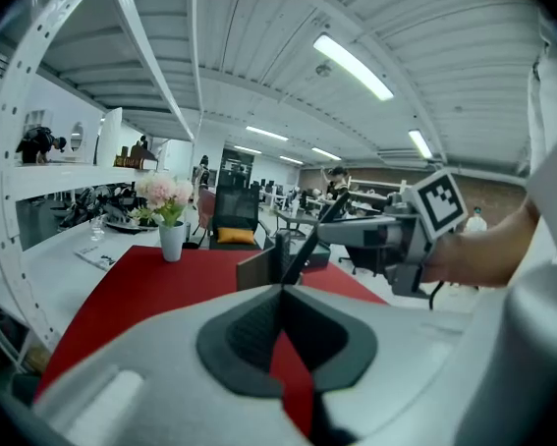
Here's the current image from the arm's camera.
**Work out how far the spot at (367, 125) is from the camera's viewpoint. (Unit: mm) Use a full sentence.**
Seen from the camera, the spot at (367, 125) lies at a depth of 2634 millimetres.

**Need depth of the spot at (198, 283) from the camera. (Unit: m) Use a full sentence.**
Looking through the camera, the spot at (198, 283) is about 0.363 metres away.

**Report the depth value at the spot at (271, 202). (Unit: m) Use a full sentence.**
The distance from the camera to the spot at (271, 202) is 4.377 metres.

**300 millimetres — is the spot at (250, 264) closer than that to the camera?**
Yes.

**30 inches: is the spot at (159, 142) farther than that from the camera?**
Yes.

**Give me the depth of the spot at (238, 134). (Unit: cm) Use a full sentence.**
The spot at (238, 134) is at a depth of 409.5 centimetres.

